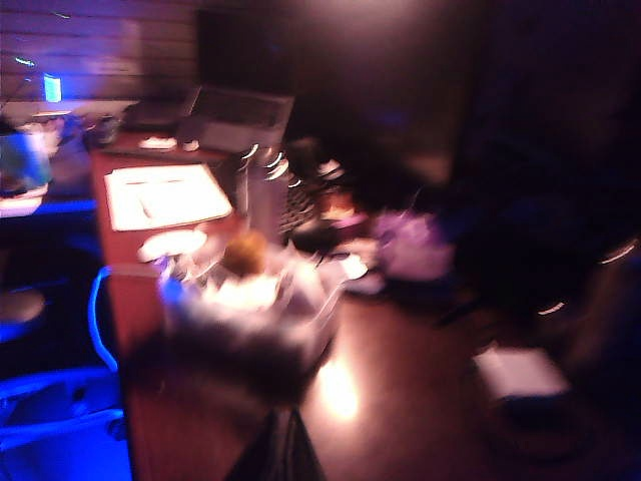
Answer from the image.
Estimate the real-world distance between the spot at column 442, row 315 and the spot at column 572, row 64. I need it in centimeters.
73.0
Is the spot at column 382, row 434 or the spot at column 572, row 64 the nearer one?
spot at column 382, row 434
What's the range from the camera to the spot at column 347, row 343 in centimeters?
64.0
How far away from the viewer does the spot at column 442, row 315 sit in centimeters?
71.6
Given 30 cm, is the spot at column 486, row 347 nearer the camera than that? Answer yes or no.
No.
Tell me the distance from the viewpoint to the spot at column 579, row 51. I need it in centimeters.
103.8
